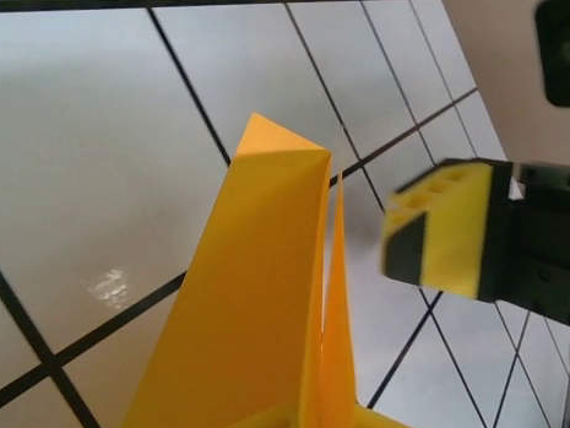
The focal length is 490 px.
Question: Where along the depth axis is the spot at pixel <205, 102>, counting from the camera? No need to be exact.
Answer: 21 cm

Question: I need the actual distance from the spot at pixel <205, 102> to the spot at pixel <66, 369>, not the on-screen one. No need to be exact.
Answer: 12 cm

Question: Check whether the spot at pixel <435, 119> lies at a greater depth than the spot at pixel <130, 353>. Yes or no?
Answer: yes

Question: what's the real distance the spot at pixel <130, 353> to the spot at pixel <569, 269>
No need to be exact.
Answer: 17 cm

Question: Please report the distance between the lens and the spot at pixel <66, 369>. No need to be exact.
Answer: 13 cm

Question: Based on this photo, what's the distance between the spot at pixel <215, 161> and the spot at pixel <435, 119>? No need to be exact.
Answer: 25 cm

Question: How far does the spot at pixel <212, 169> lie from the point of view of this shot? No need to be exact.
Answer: 20 cm

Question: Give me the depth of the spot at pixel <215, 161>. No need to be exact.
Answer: 20 cm

